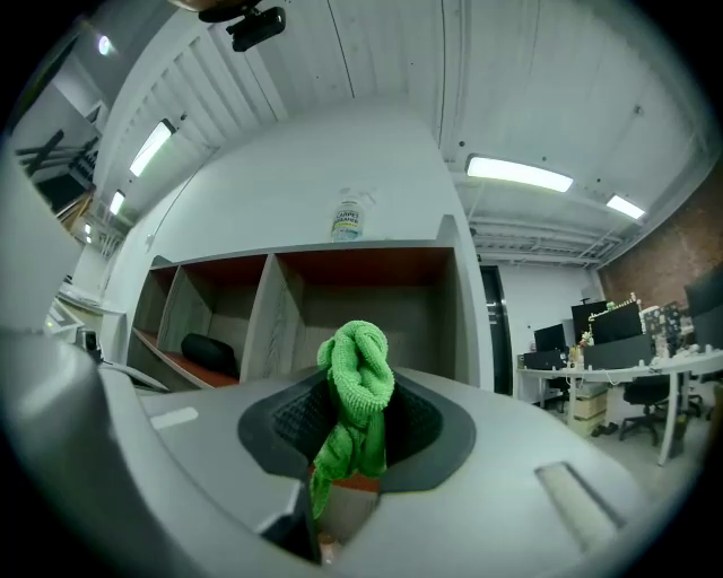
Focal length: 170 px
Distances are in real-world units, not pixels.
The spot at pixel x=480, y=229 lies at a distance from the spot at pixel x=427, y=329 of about 257.9 centimeters.
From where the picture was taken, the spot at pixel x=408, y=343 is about 27.9 centimeters away.
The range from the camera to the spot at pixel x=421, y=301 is 30.2 centimeters.
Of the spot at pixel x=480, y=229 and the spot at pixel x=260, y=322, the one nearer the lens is the spot at pixel x=260, y=322.
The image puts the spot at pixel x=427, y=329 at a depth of 28.2 centimeters.
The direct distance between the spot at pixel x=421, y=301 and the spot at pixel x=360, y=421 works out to 25.9 centimeters.
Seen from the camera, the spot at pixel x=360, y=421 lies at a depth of 7.1 centimeters.
